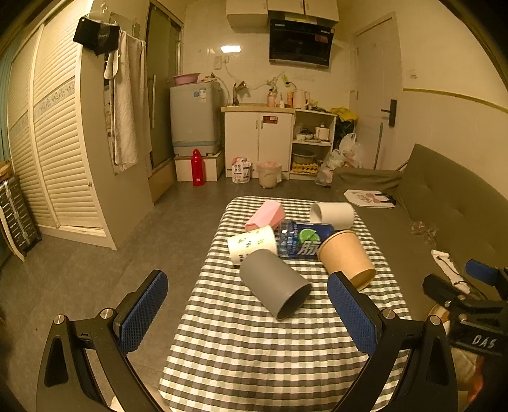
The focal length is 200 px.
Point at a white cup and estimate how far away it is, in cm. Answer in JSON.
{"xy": [242, 245], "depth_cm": 33.6}
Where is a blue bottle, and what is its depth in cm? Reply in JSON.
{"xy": [300, 241], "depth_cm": 35.2}
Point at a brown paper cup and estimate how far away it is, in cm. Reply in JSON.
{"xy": [343, 254], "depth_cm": 29.2}
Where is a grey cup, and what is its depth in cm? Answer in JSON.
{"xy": [281, 288], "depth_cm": 24.5}
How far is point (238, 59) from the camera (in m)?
1.77
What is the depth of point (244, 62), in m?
1.79
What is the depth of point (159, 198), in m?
1.75
